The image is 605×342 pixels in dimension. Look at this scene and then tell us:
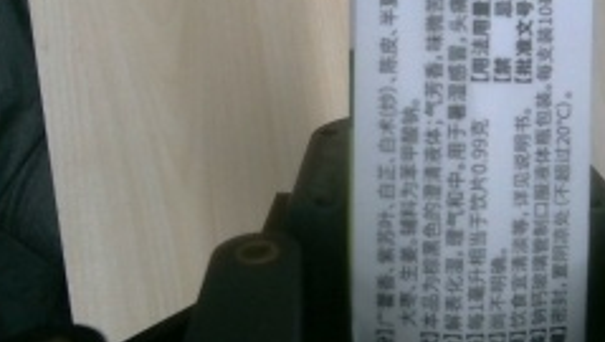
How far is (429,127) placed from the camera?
67 mm

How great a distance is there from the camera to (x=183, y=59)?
0.285 meters

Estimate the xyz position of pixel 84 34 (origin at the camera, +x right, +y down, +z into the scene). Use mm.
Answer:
(-107, -69, 287)

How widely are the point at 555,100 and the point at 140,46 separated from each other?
0.253 m

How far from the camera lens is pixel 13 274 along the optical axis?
359mm

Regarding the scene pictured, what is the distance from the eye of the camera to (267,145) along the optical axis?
0.930 ft

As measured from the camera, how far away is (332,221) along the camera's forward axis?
80mm

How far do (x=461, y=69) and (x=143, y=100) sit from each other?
24.3 centimetres

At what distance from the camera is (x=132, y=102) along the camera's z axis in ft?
0.941

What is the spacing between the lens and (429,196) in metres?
0.068

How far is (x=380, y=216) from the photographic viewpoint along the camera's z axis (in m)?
0.069

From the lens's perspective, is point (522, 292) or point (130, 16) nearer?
point (522, 292)

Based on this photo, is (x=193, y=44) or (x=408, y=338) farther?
(x=193, y=44)

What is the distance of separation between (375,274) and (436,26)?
0.032 meters

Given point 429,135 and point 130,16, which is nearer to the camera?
point 429,135

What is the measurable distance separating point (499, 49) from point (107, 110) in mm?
253

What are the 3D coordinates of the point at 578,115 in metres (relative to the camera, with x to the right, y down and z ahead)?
(0.035, -0.007, 0.066)

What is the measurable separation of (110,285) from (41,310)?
92mm

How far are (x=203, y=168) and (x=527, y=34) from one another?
9.21 inches

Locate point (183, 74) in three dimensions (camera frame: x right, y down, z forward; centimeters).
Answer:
(-5.9, -4.9, 28.5)

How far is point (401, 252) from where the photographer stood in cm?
6.9
